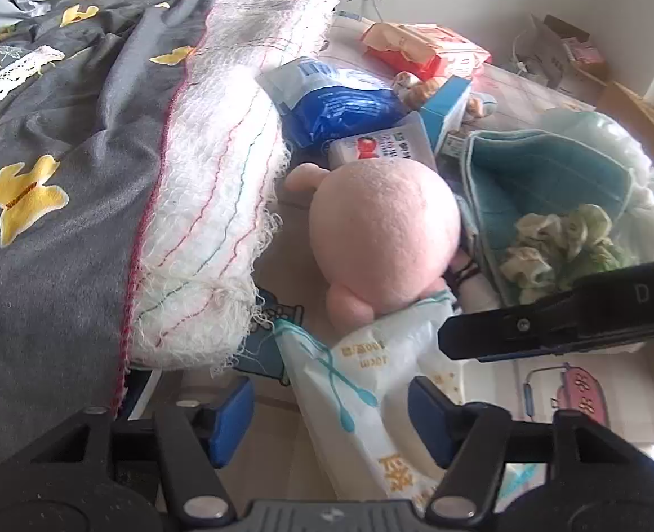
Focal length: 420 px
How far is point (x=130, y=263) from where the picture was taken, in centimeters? 16.1 centimeters
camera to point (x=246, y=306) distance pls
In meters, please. 0.186 meters
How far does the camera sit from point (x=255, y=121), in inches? 10.1 inches
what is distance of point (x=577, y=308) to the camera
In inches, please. 5.3 inches
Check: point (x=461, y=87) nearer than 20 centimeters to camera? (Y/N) N
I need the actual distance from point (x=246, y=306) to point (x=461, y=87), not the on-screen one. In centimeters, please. 29.5 centimeters
